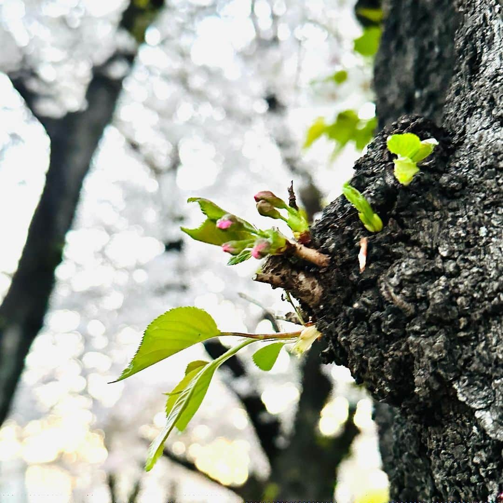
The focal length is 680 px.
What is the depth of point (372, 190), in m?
0.247
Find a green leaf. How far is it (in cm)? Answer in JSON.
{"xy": [188, 402], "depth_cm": 23.0}
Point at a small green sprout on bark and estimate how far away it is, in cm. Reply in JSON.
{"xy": [253, 236], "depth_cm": 22.9}
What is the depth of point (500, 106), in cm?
23.9
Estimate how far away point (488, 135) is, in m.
0.239
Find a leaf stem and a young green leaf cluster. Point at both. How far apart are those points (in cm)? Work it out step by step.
Leaf stem: at (264, 335), depth ≈ 25.0 cm
Young green leaf cluster: at (199, 371), depth ≈ 24.4 cm
Difference across the image ≈ 2.7 cm
Depth difference = 25.0 − 24.4 = 0.6 cm
Total distance = √(difference across the image² + depth difference²) = √(2.7² + 0.6²) = 2.8 cm
